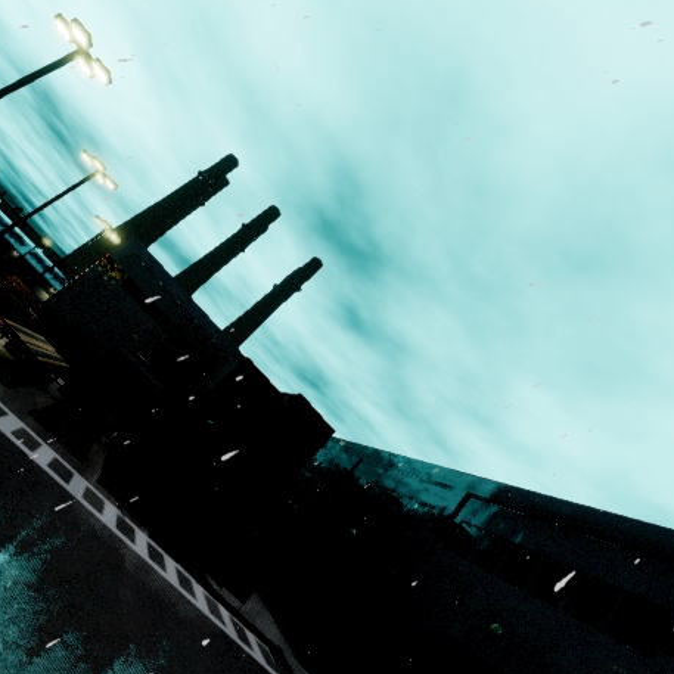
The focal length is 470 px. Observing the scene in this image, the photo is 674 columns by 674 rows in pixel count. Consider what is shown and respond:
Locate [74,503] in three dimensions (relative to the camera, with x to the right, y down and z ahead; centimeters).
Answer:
(-734, 469, 1327)

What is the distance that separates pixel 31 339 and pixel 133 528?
408 inches

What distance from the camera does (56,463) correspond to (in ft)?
49.8

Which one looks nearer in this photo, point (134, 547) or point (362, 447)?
point (134, 547)

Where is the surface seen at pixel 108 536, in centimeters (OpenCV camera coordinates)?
(-645, 565, 1337)

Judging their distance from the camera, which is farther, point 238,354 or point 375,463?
point 238,354

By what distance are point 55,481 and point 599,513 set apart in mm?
17465

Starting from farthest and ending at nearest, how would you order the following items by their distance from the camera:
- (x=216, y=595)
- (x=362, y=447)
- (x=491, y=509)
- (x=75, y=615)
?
1. (x=362, y=447)
2. (x=491, y=509)
3. (x=216, y=595)
4. (x=75, y=615)

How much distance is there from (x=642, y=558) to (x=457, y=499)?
840cm

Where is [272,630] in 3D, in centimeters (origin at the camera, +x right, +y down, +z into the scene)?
(-279, 1270, 2036)

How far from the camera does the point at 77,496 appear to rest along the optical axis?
1409 centimetres

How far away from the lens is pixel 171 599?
13354mm

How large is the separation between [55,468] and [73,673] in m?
9.31

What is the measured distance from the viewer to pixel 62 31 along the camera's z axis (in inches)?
670

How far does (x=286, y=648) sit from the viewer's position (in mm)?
19807

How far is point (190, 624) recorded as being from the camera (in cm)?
1292

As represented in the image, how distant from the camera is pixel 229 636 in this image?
15.1 m

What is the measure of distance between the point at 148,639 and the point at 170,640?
3.70 ft

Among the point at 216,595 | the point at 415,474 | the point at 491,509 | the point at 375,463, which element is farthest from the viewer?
the point at 375,463

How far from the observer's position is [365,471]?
99.6 feet

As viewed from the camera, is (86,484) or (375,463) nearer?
(86,484)

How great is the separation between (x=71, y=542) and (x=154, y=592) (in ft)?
10.1

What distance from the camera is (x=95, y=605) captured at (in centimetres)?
909
